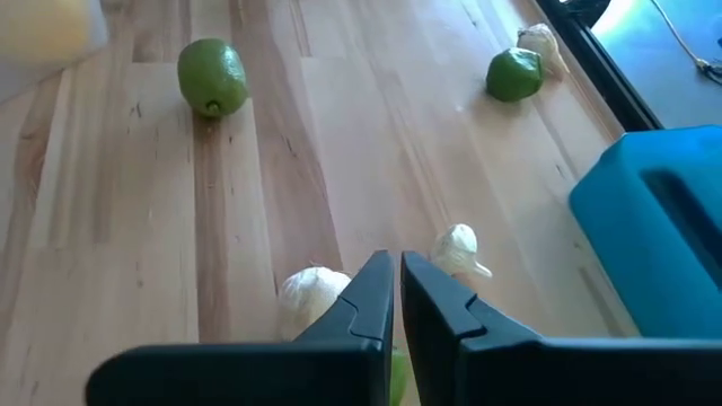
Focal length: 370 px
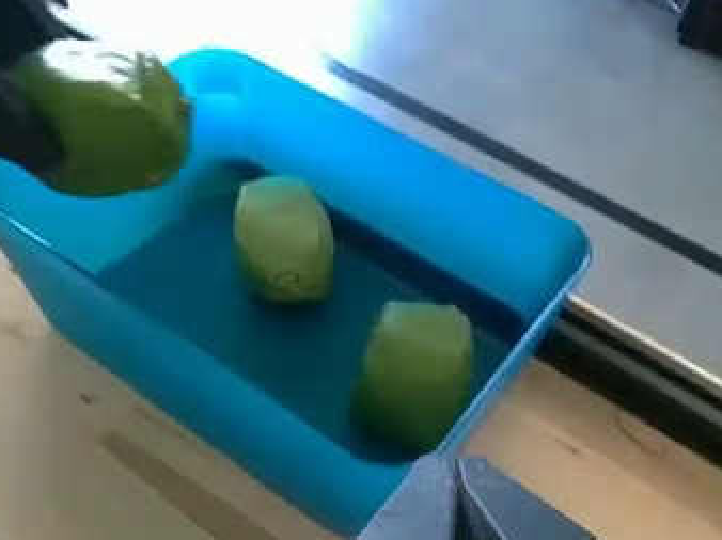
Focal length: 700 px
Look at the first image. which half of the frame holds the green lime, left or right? left
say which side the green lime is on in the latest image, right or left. left
